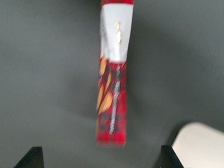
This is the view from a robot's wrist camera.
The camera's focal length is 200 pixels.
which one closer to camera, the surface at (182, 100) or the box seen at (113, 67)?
The box seen at (113, 67)
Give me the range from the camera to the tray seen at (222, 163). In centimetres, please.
Around 42.8cm
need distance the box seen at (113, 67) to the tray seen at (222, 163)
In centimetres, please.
Around 33.8cm
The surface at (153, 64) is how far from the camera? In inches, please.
Around 15.2in
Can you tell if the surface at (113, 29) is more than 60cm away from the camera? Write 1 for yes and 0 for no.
0
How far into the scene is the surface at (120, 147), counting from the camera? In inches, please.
Around 16.4in
